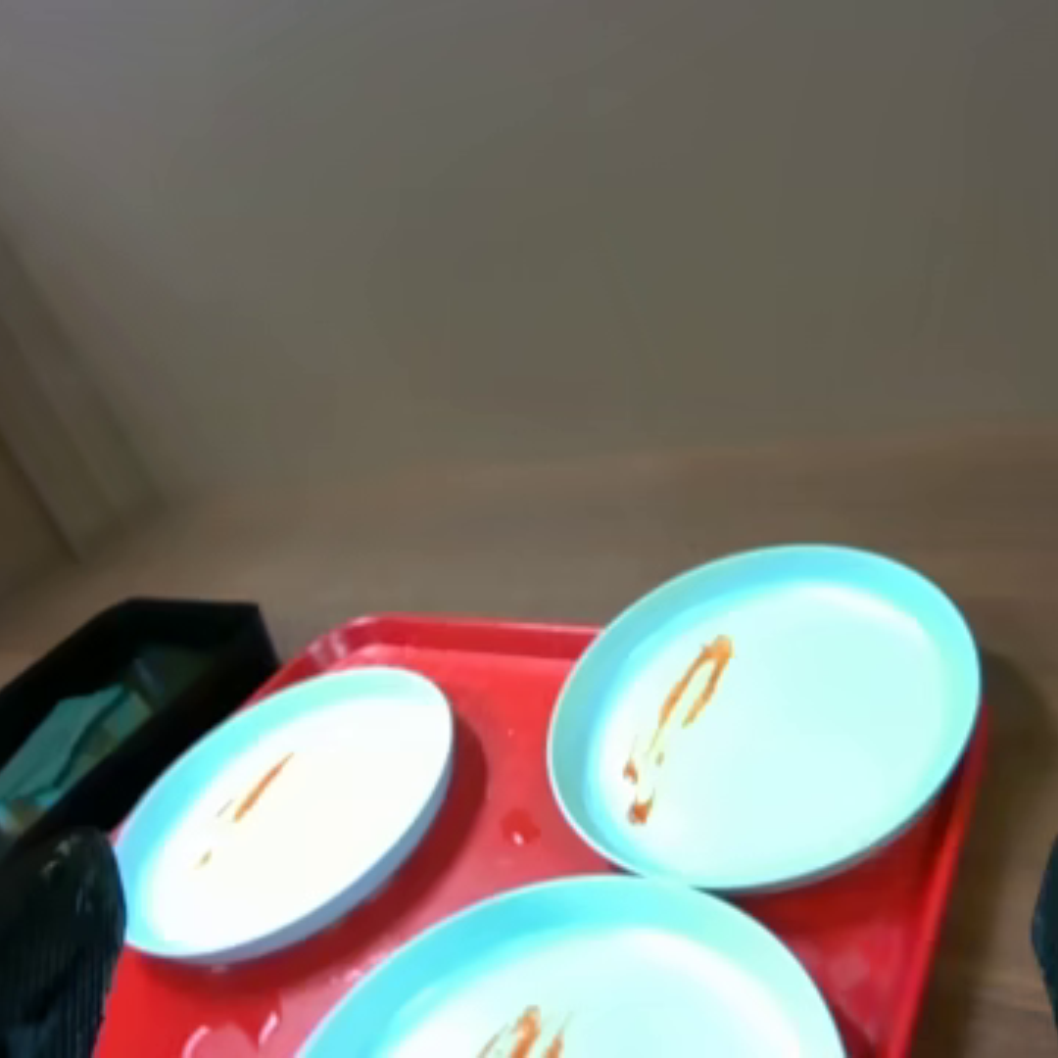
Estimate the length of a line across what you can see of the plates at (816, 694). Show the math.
Physical size ≈ 18.2 cm
Endpoints: (567, 819), (964, 621)
Size in the image = √((964 - 567)² + (819 - 621)²) = 444 px
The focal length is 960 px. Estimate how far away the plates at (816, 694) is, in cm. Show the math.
Depth = focal length · physical size / size in the image = 960 · 18.2 / 444 = 39.4 cm
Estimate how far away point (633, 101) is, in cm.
57.4
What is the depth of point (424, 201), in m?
0.683
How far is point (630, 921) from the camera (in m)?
0.345
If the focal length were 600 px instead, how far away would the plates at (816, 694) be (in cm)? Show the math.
Depth = focal length · physical size / size in the image = 600 · 18.2 / 444 = 24.6 cm
